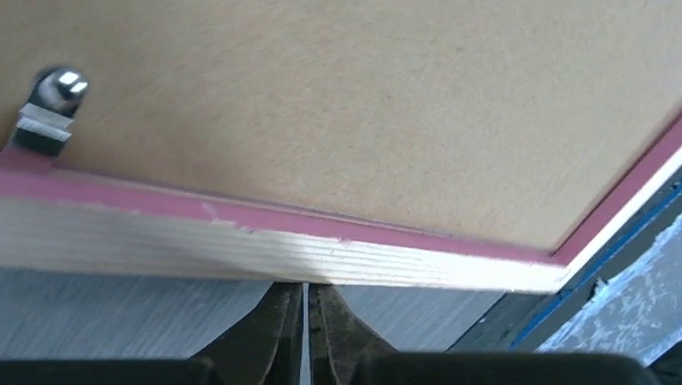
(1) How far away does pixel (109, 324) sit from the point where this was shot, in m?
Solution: Its depth is about 0.13m.
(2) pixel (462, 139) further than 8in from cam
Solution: no
